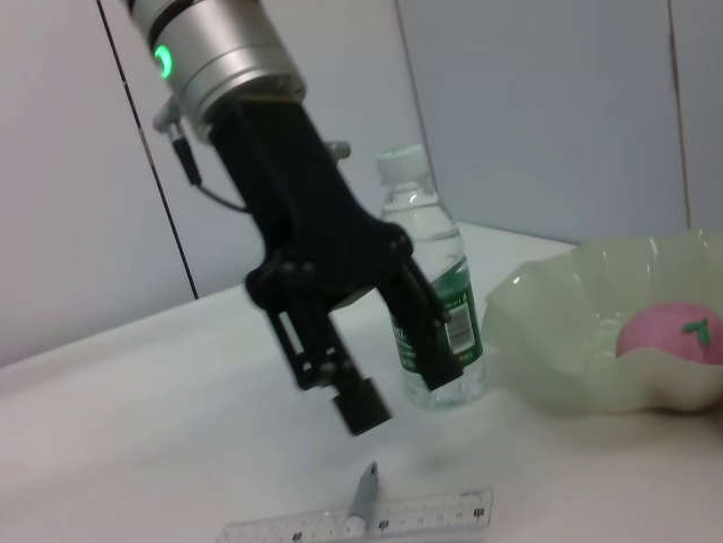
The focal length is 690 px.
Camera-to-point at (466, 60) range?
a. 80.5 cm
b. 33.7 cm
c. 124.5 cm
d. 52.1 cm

a

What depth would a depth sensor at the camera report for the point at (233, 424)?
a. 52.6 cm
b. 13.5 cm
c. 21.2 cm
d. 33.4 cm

a

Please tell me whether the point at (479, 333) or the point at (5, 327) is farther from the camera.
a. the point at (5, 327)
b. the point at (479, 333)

a

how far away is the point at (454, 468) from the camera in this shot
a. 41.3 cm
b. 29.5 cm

a

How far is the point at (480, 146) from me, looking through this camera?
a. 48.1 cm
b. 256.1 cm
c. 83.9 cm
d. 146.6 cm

c

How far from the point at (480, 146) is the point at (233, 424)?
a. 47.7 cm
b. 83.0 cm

a

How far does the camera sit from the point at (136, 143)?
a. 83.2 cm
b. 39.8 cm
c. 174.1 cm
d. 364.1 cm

a

